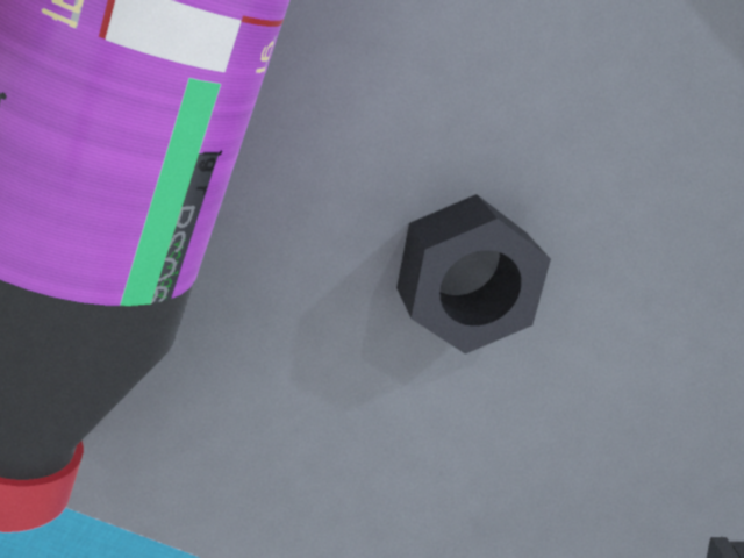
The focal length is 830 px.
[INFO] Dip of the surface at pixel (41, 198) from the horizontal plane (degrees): 14
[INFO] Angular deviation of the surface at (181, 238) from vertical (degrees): 43
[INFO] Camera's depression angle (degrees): 62
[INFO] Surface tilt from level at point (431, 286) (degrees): 0
